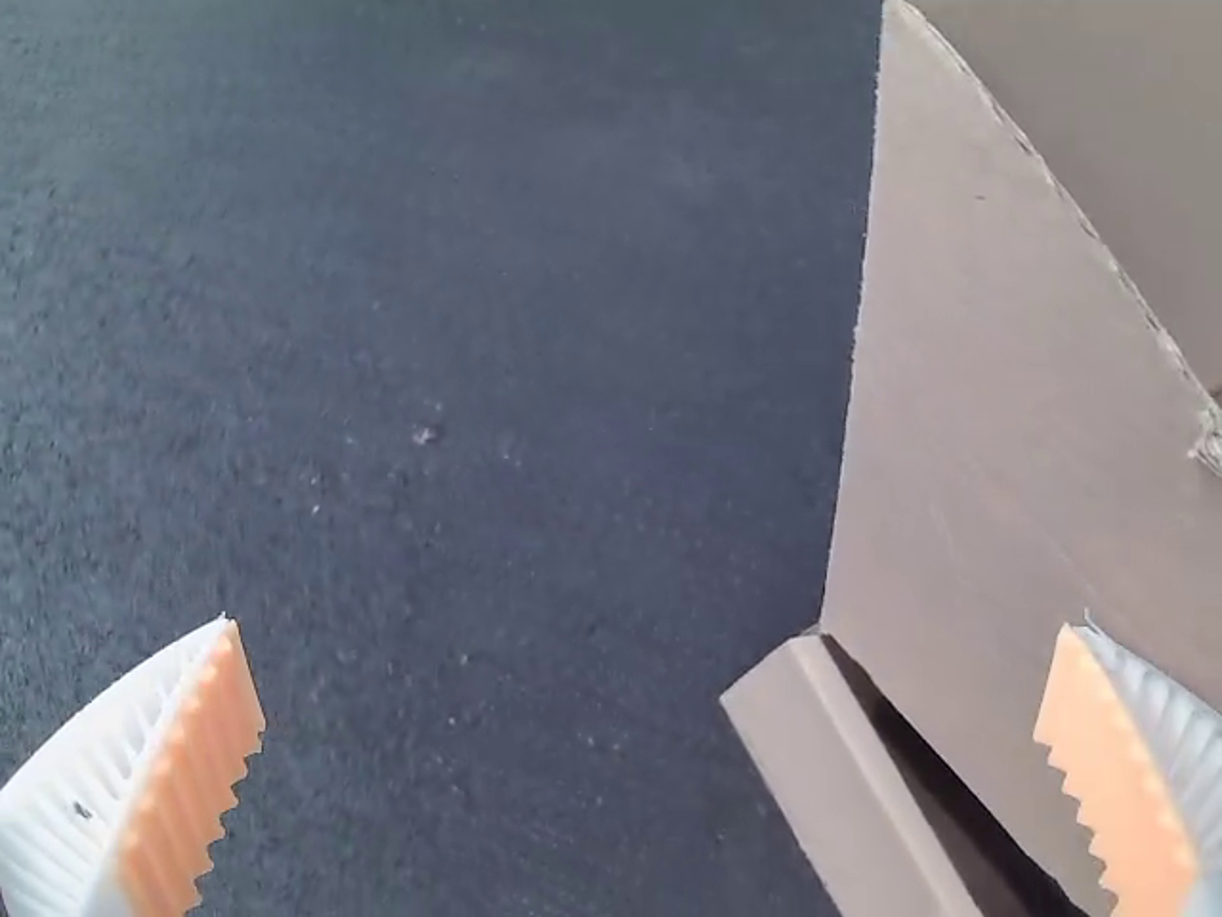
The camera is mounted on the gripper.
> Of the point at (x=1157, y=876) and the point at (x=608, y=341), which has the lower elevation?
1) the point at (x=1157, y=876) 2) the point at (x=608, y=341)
2
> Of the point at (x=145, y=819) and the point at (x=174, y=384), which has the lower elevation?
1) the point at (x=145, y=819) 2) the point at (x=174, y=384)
2
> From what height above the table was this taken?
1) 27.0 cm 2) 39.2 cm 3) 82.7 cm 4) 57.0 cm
1
